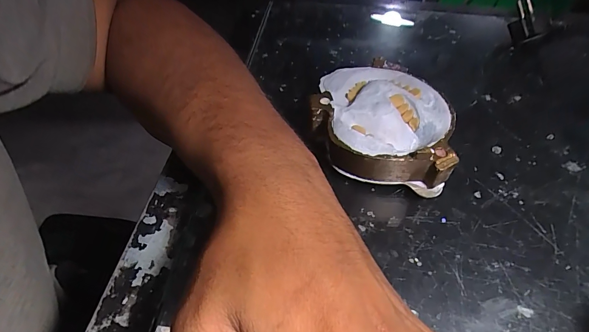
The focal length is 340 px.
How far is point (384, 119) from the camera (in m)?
0.226
